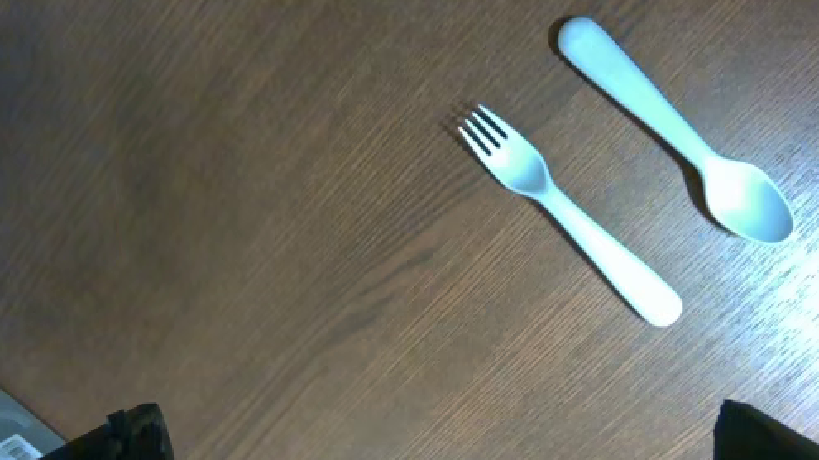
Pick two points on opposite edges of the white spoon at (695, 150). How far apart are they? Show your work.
Physical size ≈ 16.1 cm
Endpoints: (566, 22), (783, 238)
Apparent size = sqrt((783 - 566)^2 + (238 - 22)^2) = 306 px
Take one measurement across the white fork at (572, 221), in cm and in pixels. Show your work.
Physical size ≈ 16.0 cm
Endpoints: (468, 117), (673, 321)
Apparent size = sqrt((673 - 468)^2 + (321 - 117)^2) = 289 px
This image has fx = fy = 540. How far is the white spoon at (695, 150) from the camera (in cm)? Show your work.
Distance from the camera = focal length * physical size / apparent size = 540 * 16.1 / 306 = 28.4 cm
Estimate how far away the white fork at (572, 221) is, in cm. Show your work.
Distance from the camera = focal length * physical size / apparent size = 540 * 16.0 / 289 = 29.9 cm
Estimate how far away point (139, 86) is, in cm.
30.7
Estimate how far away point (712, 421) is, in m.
0.311
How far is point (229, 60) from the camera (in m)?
0.301
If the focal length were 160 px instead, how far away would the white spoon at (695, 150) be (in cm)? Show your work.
Distance from the camera = focal length * physical size / apparent size = 160 * 16.1 / 306 = 8.4 cm
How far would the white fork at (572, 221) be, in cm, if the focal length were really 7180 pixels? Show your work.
Distance from the camera = focal length * physical size / apparent size = 7180 * 16.0 / 289 = 397.5 cm
